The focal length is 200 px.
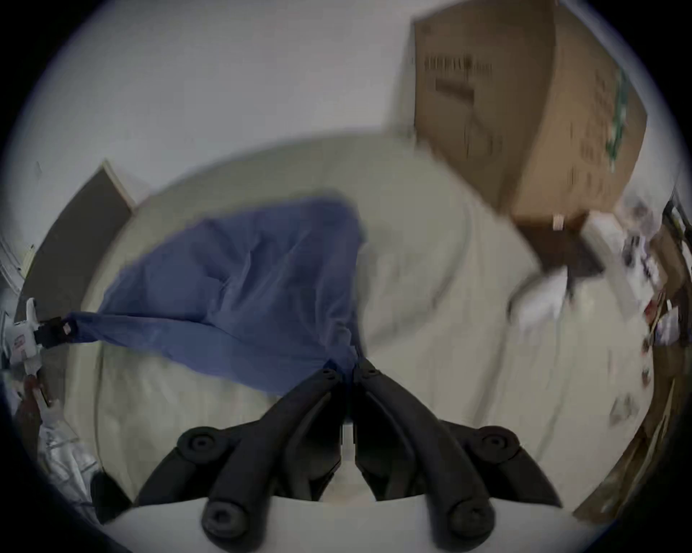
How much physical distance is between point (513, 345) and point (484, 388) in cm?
6.0

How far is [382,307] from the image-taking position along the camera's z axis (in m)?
0.208

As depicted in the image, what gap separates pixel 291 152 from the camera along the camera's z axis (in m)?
0.455

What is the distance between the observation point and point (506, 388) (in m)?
0.143

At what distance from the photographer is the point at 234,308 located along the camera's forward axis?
0.690 ft

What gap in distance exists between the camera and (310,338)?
191mm

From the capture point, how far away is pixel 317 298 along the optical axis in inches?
8.32

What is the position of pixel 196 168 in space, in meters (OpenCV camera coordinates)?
(-0.551, -0.403, 0.556)

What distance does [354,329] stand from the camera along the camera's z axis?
7.78 inches

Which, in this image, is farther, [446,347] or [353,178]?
[353,178]

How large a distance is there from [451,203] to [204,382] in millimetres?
424

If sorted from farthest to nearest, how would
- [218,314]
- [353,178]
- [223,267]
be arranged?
[353,178]
[223,267]
[218,314]

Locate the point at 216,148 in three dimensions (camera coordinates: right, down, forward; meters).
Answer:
(-0.555, -0.553, 0.649)

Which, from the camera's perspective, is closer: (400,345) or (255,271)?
(400,345)

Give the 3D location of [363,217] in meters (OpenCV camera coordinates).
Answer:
(0.026, -0.085, 0.284)

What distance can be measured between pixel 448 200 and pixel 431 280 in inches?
6.52

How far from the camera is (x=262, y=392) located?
0.168 metres

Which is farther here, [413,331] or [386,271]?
[386,271]

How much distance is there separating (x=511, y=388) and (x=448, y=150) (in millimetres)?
521

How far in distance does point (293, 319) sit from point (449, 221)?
0.247m

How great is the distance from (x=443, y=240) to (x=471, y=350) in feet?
0.476

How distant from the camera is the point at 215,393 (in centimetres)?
16.9

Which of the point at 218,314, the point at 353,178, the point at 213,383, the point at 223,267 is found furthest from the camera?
the point at 353,178
